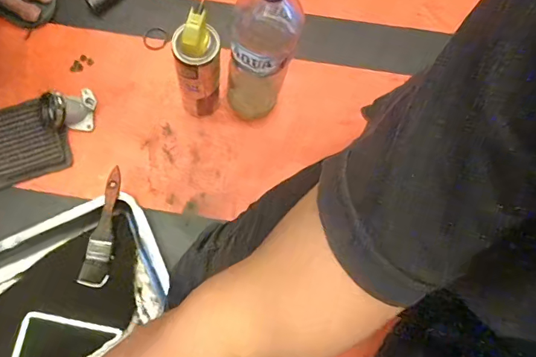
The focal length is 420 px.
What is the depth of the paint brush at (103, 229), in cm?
61.5
